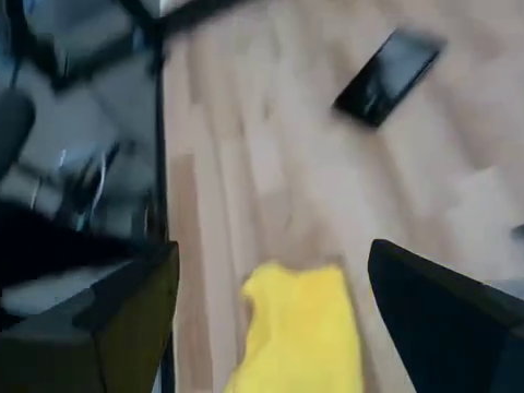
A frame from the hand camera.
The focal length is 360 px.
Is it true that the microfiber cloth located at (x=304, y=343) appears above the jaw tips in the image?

No.

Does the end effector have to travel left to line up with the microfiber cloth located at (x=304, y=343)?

no

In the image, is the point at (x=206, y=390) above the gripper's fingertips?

No.

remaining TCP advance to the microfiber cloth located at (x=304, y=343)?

The forward distance from the fingertips along the tool axis to the microfiber cloth located at (x=304, y=343) is 187 mm.

